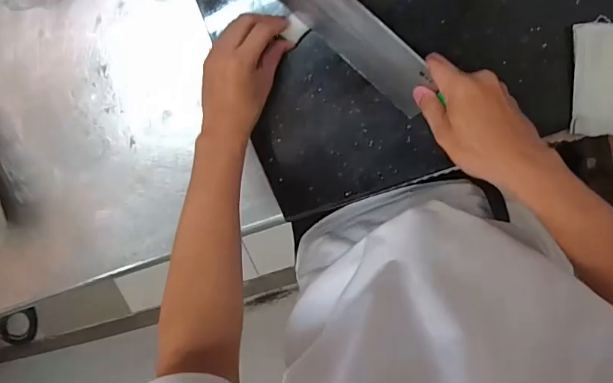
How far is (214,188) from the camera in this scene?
0.44m

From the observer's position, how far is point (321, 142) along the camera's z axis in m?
0.53

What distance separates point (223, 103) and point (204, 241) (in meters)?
0.13

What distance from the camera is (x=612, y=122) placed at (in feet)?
1.54

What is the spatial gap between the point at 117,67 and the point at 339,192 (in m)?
0.33

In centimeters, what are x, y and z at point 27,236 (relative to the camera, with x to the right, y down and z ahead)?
(-45.5, 6.9, 64.3)

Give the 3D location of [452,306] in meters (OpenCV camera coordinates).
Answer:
(0.097, 0.078, 0.291)

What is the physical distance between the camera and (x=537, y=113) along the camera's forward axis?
48.5 centimetres

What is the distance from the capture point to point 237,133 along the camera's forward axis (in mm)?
452

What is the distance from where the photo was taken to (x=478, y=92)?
0.36 meters

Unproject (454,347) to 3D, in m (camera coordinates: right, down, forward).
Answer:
(0.088, 0.096, 0.259)

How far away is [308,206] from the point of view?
0.56 metres

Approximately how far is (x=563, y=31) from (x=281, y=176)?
1.243ft

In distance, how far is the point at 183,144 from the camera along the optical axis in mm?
576

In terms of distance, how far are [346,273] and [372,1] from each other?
0.28 meters

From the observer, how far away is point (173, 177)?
0.60m
